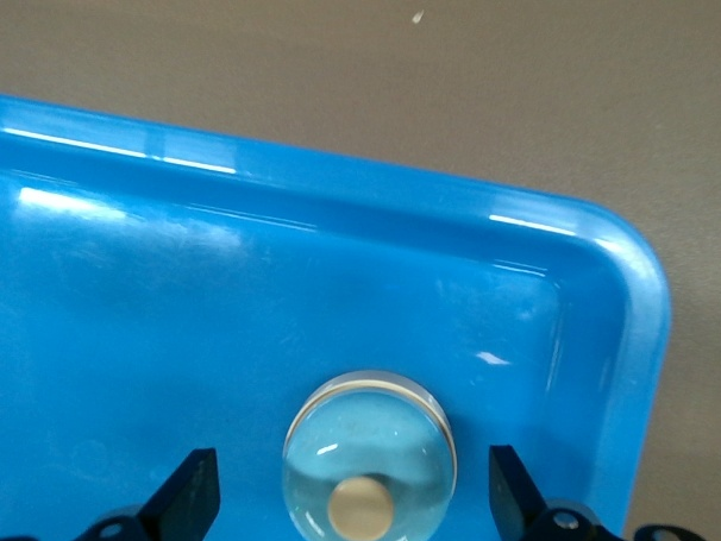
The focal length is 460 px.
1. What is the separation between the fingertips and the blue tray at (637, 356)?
around 0.100 m
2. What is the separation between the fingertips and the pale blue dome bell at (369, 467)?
around 0.024 m
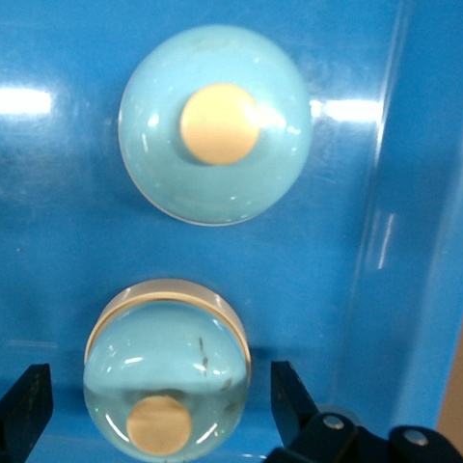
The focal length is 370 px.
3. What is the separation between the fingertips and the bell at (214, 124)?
around 0.114 m
